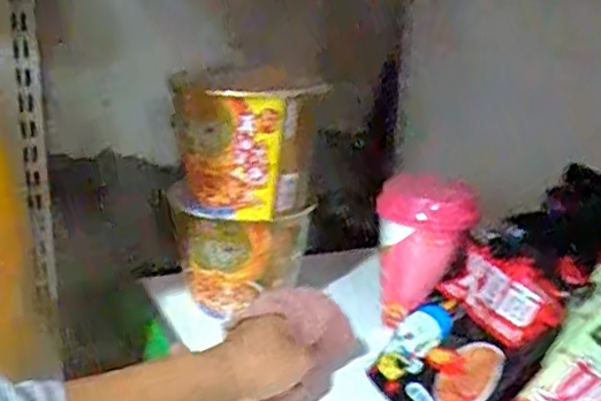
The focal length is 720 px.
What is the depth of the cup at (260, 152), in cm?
60.6
